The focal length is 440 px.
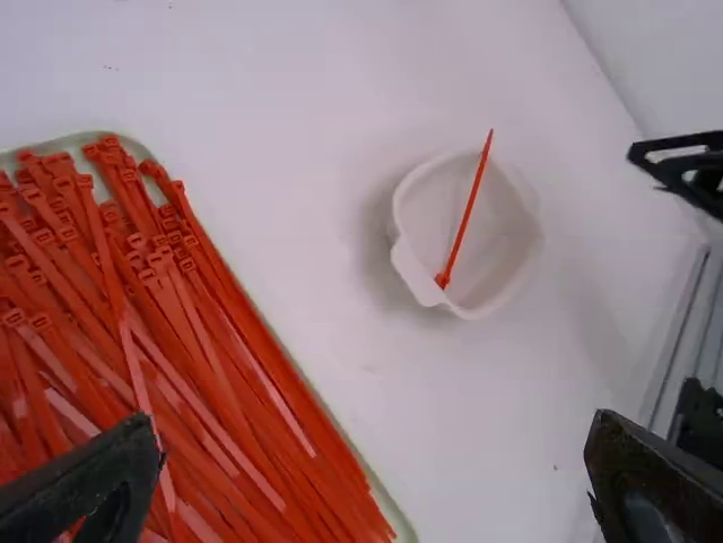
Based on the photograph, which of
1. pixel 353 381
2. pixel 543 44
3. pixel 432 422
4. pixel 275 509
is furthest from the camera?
pixel 543 44

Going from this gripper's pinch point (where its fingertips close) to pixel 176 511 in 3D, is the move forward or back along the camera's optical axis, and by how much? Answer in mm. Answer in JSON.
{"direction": "forward", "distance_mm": 142}

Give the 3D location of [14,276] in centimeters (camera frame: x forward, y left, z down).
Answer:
(22.8, 18.7, 0.0)

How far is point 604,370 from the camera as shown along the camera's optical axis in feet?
1.746

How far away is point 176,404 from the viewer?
0.828ft

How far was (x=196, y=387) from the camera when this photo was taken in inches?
10.42

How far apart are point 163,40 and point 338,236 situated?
206 mm

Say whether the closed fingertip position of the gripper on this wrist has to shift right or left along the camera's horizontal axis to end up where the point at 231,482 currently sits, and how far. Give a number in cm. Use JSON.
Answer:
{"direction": "left", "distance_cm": 8.3}

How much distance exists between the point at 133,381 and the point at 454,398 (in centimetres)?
25.9

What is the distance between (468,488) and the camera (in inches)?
14.53

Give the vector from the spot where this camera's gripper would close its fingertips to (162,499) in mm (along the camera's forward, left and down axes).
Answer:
(140, 113, 86)

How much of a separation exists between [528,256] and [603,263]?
0.222 m

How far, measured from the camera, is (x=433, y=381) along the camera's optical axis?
383 millimetres

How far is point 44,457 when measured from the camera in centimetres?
21.3

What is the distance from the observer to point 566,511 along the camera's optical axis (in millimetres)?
424

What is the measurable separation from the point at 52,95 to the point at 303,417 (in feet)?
0.880

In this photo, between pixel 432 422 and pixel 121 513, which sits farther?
pixel 432 422

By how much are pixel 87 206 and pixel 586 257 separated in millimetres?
566

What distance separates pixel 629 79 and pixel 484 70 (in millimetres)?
445

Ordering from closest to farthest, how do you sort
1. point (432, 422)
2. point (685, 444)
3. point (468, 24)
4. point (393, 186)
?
point (432, 422)
point (393, 186)
point (685, 444)
point (468, 24)

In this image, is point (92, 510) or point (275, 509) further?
point (275, 509)

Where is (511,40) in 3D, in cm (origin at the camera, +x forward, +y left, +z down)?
(67.2, -21.5, -36.2)

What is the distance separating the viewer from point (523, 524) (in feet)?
1.279

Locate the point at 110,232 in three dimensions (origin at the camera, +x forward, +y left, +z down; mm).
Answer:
(260, 155, -26)

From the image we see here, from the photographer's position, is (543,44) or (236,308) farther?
(543,44)

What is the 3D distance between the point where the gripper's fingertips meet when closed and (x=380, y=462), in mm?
260

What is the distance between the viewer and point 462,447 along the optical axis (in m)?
0.379
